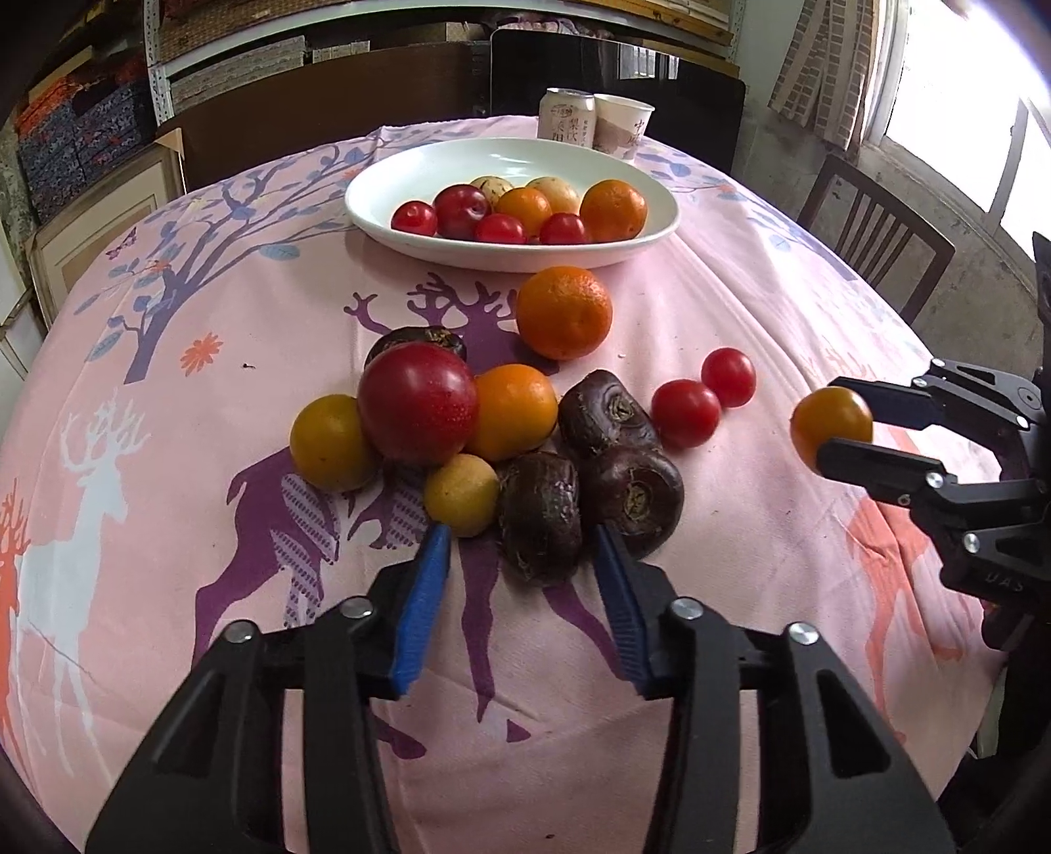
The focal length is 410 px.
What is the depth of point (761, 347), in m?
0.216
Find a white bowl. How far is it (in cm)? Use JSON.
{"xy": [395, 180], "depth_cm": 28.5}
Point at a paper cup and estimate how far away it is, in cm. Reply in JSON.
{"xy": [623, 126], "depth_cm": 34.7}
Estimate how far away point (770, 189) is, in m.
1.148
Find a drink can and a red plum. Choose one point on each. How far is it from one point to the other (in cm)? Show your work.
Drink can: at (567, 116), depth ~ 33.0 cm
Red plum: at (418, 403), depth ~ 11.7 cm
Difference across the image ~ 33.5 cm
Depth difference = 33.0 - 11.7 = 21.3 cm
Total distance = sqrt(difference across the image**2 + depth difference**2) = sqrt(33.5**2 + 21.3**2) = 39.7 cm
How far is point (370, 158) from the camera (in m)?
0.366
